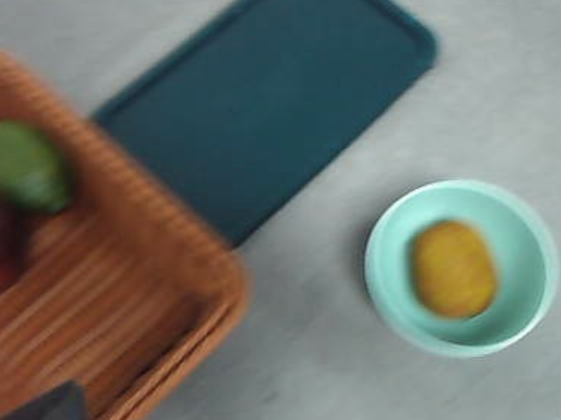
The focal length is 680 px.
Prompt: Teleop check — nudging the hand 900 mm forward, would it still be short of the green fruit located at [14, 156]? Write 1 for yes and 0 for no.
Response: 0

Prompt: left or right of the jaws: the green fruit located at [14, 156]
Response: Left

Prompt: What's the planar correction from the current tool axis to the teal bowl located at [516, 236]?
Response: 123 mm right, then 98 mm down

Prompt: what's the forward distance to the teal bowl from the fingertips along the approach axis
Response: About 341 mm

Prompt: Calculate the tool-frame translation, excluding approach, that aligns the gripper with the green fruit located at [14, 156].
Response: 223 mm left, then 44 mm down

